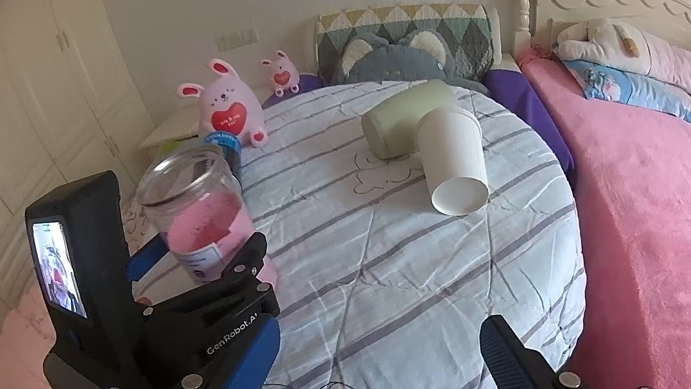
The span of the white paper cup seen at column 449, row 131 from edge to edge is 0.057 metres.
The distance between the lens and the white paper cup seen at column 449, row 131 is 0.273 metres.
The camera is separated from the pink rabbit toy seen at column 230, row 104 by 0.399 metres.
